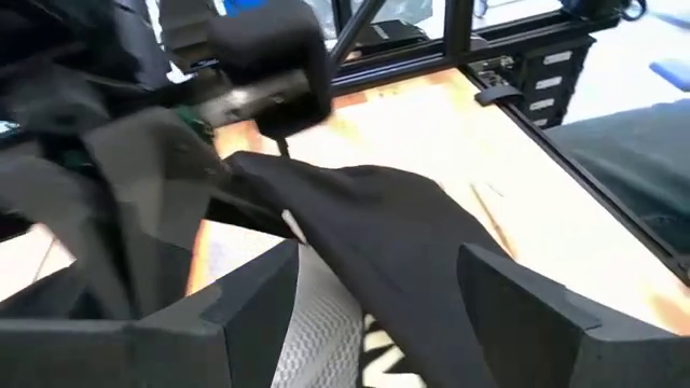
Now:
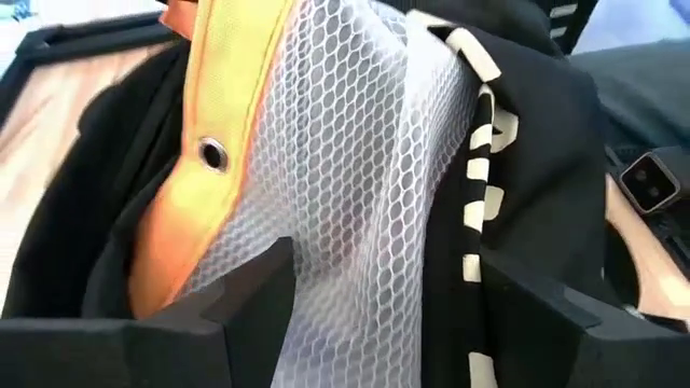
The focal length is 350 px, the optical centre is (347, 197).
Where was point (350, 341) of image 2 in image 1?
out of view
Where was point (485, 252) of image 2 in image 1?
on the gripper
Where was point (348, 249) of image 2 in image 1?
out of view
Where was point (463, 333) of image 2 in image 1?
moved
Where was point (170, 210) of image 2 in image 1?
out of view
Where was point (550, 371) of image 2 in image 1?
on the gripper
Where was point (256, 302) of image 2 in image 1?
on the gripper
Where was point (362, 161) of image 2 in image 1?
out of view
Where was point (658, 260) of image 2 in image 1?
out of view
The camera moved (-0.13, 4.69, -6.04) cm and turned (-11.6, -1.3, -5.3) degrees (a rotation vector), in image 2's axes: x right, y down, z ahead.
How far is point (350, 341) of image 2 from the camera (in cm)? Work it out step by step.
Same point in image 1: out of view, so can't triangulate
Depth ≈ 10.1 cm
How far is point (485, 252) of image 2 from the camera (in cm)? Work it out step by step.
Same point in image 1: it moves with the camera, so can't triangulate
Depth ≈ 9.3 cm
